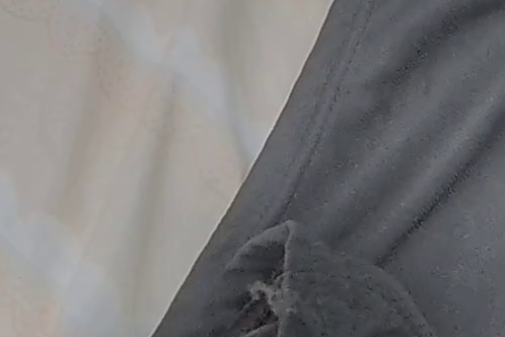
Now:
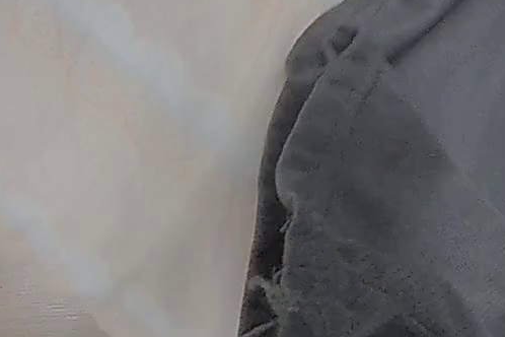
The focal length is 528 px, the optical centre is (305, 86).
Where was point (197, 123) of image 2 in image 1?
out of view
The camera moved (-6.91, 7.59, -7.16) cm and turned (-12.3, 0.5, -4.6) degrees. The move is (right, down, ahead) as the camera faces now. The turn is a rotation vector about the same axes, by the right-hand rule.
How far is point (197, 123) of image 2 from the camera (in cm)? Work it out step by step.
Same point in image 1: out of view, so can't triangulate
Estimated depth ~ 19.8 cm
